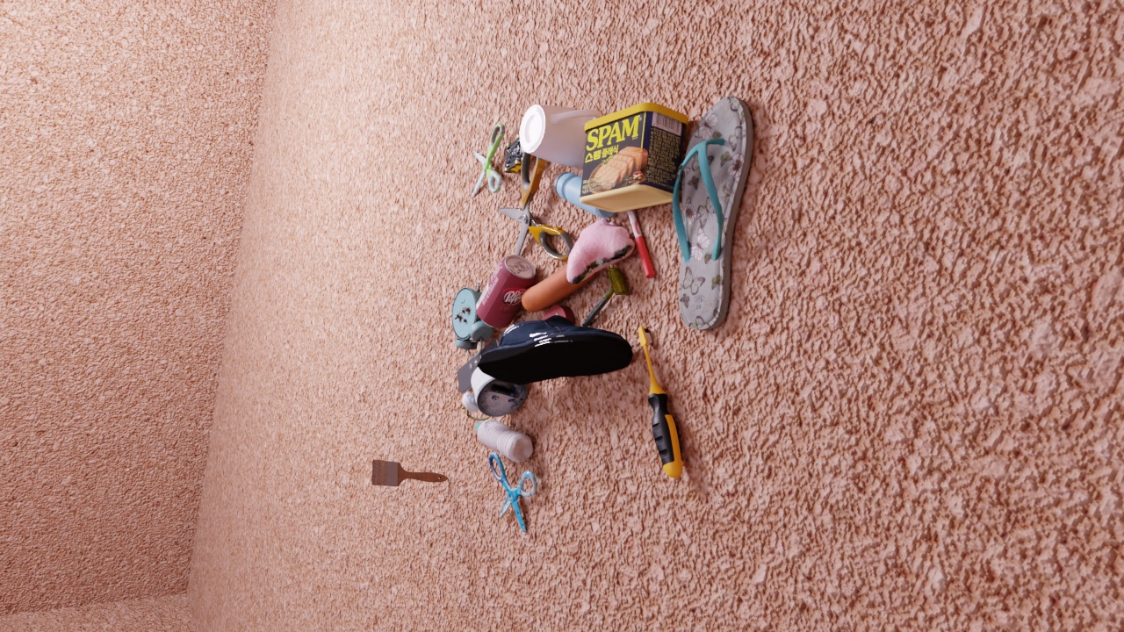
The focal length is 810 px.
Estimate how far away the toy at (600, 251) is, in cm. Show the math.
Opposite edges: (566, 277), (634, 242)
Physical size across the line of sight ≈ 10.2 cm
Size in pixels = √((634 - 566)² + (277 - 242)²) = 76 px
Distance from the camera = focal length · physical size / size in pixels = 810 · 10.2 / 76 = 108.7 cm
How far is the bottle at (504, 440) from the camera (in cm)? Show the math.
Opposite edges: (475, 425), (532, 453)
Physical size across the line of sight ≈ 10.0 cm
Size in pixels = √((532 - 475)² + (453 - 425)²) = 64 px
Distance from the camera = focal length · physical size / size in pixels = 810 · 10.0 / 64 = 126.6 cm
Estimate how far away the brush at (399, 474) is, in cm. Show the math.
Opposite edges: (371, 472), (447, 477)
Physical size across the line of sight ≈ 13.4 cm
Size in pixels = √((447 - 371)² + (477 - 472)²) = 76 px
Distance from the camera = focal length · physical size / size in pixels = 810 · 13.4 / 76 = 142.8 cm
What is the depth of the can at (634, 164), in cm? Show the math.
Opposite edges: (634, 105), (634, 210)
Physical size across the line of sight ≈ 13.1 cm
Size in pixels = 210 - 105 = 105 px
Distance from the camera = focal length · physical size / size in pixels = 810 · 13.1 / 105 = 101.1 cm
